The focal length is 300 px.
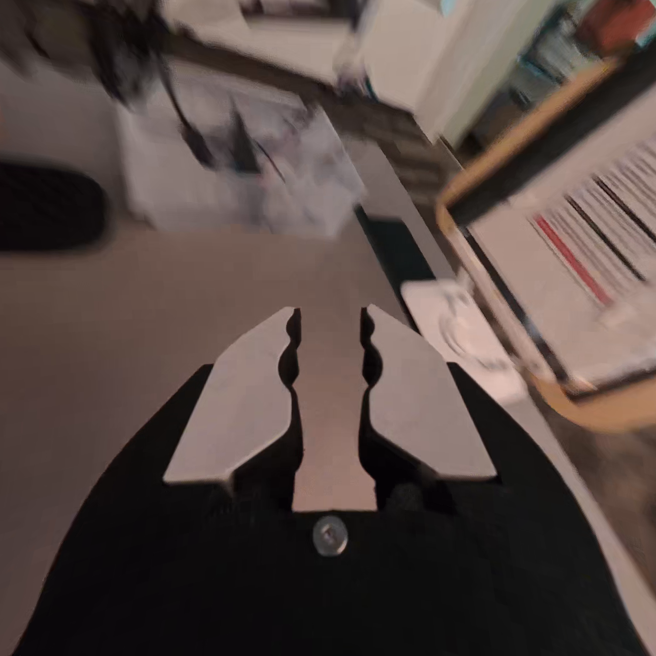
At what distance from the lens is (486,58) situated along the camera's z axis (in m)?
2.680

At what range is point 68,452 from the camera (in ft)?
0.832

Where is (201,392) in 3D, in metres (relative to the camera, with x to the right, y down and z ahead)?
(-0.035, 0.018, 0.085)

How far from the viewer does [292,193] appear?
1.293 ft

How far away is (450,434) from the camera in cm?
7.1

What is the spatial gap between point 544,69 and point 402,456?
3833 mm

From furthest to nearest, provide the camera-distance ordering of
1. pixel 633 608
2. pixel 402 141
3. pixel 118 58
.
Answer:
pixel 402 141 → pixel 633 608 → pixel 118 58

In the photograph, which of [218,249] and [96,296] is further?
[218,249]

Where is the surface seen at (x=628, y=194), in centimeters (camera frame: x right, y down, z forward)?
(29.6, -13.1, 28.6)

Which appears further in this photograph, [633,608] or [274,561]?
[633,608]

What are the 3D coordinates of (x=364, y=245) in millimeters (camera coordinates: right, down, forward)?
(66, -150, 538)

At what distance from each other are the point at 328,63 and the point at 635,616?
11.058 ft

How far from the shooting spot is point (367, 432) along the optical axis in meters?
0.072

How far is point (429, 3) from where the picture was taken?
2.375 metres

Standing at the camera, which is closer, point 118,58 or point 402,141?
point 118,58

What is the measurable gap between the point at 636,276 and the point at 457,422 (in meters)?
0.341

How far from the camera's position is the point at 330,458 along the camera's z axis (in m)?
0.328

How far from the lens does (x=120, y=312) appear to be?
0.326 meters

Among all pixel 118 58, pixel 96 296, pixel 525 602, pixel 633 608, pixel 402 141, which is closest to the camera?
pixel 525 602

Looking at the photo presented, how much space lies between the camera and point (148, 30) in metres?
0.180

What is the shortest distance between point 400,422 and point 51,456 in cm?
31.1

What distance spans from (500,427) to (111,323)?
36.4 cm

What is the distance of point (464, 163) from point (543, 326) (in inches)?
134.70
